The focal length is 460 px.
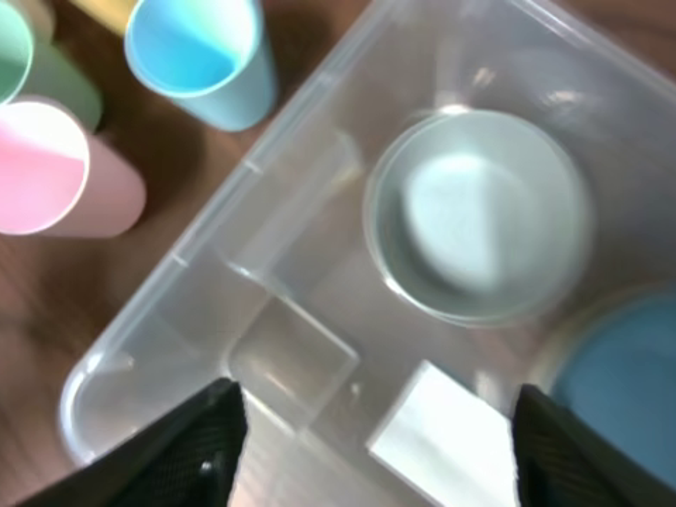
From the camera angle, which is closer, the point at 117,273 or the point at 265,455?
the point at 265,455

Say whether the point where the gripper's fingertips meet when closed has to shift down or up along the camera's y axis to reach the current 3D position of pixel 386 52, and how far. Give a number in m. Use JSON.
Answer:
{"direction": "up", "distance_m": 0.132}

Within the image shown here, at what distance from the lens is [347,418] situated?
313 millimetres

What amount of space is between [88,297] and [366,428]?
0.724 feet

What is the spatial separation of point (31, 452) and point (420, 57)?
368 millimetres

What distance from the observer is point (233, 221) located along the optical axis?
20.4 centimetres

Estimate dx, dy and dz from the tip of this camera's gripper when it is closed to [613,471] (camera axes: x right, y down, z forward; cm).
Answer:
(2.9, -0.6, -3.7)

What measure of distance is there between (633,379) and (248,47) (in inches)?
10.92

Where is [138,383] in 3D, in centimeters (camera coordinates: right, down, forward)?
(-9.5, 6.3, 22.6)

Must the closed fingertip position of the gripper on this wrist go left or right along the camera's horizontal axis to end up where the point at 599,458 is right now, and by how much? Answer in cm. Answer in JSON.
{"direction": "right", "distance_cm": 2.9}

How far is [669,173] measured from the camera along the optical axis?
1.007 ft

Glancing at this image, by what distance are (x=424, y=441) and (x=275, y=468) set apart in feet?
0.339

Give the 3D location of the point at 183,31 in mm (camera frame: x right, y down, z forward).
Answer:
(-96, -139, 292)

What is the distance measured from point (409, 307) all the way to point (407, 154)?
10.5 centimetres

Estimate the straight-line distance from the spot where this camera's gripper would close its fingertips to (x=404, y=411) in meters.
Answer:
0.230

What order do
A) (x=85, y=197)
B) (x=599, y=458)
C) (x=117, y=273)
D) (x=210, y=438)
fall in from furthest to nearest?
(x=117, y=273) → (x=85, y=197) → (x=210, y=438) → (x=599, y=458)

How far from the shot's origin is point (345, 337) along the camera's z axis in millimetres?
320

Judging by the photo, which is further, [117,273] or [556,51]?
[117,273]

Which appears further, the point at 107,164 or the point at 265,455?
the point at 265,455

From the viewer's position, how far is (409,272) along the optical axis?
0.975 feet

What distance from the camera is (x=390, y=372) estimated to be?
12.35 inches

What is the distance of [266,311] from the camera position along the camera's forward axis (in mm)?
328

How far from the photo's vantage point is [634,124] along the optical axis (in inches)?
12.35

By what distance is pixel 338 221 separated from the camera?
0.330 metres

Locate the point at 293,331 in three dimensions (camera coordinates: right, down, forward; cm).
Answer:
(-3.0, 5.5, 32.4)

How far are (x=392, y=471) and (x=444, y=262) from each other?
0.476 ft

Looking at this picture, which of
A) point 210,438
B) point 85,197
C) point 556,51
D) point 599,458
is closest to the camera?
point 599,458
